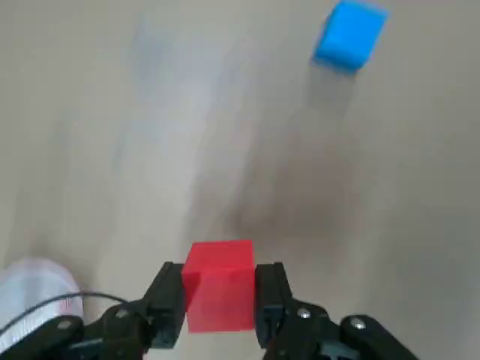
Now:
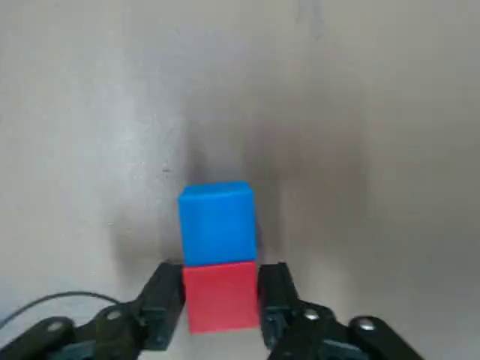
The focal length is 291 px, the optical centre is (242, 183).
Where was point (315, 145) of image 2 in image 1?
[416, 21]
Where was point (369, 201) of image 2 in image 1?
[434, 78]
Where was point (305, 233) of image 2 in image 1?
[382, 81]
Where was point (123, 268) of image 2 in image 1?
[254, 48]
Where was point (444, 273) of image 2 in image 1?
[463, 158]
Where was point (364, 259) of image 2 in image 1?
[413, 120]
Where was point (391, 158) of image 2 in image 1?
[464, 54]
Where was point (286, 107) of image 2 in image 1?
out of view
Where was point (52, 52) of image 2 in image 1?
out of view
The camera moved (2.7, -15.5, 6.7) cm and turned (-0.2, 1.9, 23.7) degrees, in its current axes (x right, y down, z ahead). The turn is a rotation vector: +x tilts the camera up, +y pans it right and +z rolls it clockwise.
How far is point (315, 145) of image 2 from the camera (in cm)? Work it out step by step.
Match in image 1: (416, 21)
Lens distortion: small
Without the rotation = (416, 21) rotated by (0.2, -1.9, -23.7) degrees = (326, -32)
Disparity in y = -32 - 145 = -177 px
Pixels from centre = -32 - 183 = -215 px
Depth = (focal length * move down - pixels from centre * move ahead) / disparity = (291 * (-15.5) - (-215) * 6.7) / (-177) = (-4510.5 - (-1440.5)) / (-177) = -3070 / (-177) = 17.3 cm
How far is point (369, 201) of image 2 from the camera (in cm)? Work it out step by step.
Match in image 1: (434, 78)
Lens distortion: small
Without the rotation = (434, 78) rotated by (0.2, -1.9, -23.7) degrees = (364, 13)
Disparity in y = 13 - 201 = -188 px
Pixels from centre = 13 - 183 = -170 px
Depth = (focal length * move down - pixels from centre * move ahead) / disparity = (291 * (-15.5) - (-170) * 6.7) / (-188) = (-4510.5 - (-1139)) / (-188) = -3371.5 / (-188) = 17.9 cm
